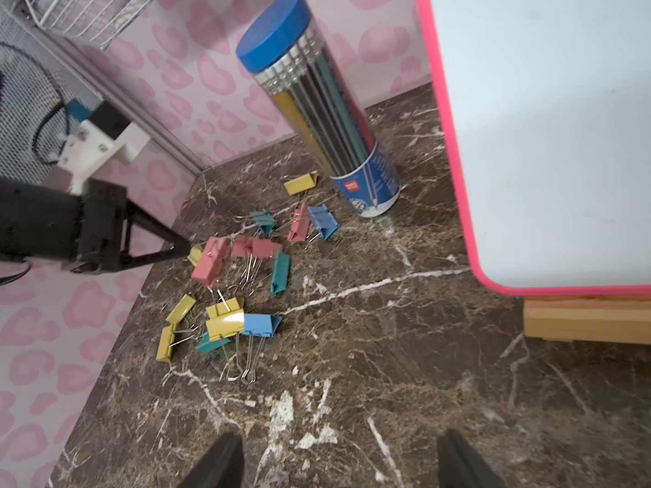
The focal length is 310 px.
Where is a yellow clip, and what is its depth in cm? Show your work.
Pixel: (186, 304)
Edges: (170, 323), (191, 296)
Size in the image = √((191 - 170)² + (323 - 296)²) = 34 px
Physical size ≈ 5.3 cm
Distance = focal length × physical size / size in the image = 310 × 5.3 / 34 = 48.3 cm
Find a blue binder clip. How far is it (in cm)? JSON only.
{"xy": [321, 216], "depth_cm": 40.8}
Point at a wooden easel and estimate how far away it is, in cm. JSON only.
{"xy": [603, 313], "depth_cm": 16.9}
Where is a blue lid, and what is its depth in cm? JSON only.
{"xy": [278, 27], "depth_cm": 22.3}
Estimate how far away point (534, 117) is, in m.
0.14
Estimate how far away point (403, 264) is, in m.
0.33
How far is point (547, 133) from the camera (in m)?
0.14
